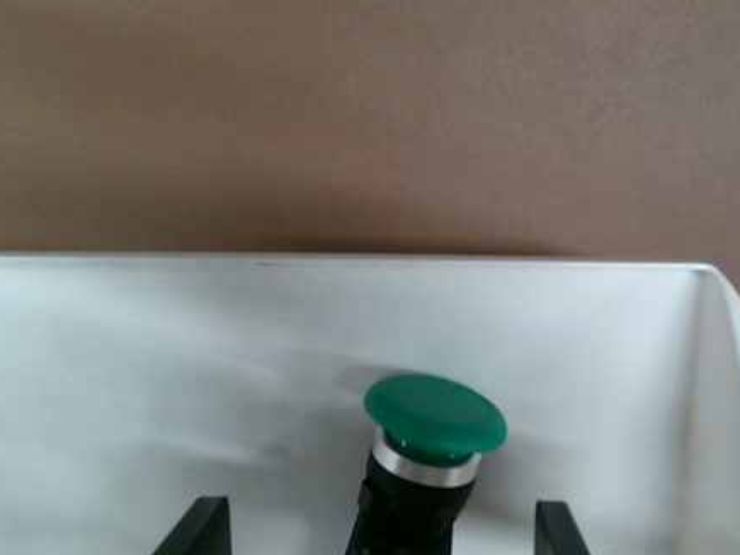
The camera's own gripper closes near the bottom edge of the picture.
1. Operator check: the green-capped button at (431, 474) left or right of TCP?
right
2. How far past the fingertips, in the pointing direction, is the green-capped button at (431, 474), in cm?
0.8 centimeters
